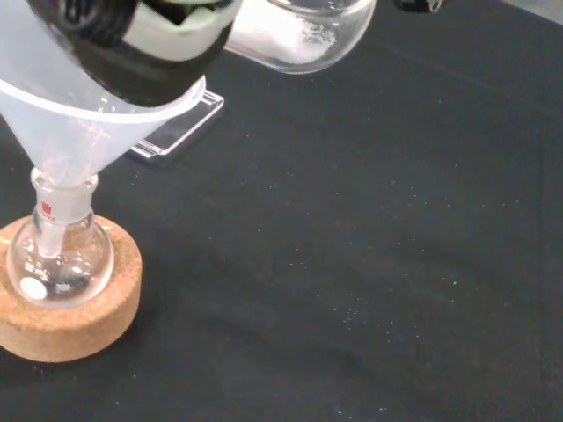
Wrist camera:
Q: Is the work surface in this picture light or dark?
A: The work surface is dark, close to black.
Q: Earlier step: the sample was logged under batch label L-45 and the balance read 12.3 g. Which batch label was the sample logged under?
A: Batch label L-45
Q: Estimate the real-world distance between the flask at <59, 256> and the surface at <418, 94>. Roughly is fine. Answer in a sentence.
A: Measured point to point, the flask at <59, 256> and the surface at <418, 94> are 17 inches apart.
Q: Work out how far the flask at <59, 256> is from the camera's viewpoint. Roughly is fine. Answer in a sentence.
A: In camera coordinates, the flask at <59, 256> has a depth of 10 inches.
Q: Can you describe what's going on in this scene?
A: A round glass flask sits in a cork ring on a dark surface, with a translucent plastic funnel set in its neck. At the top, part of a dark gripper is visible beside a clear glass vessel holding white powder. Small white specks are scattered over the surface.
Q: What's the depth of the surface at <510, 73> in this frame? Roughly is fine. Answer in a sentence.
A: In camera coordinates, the surface at <510, 73> has a depth of 26 inches.
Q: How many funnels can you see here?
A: There is one funnel.
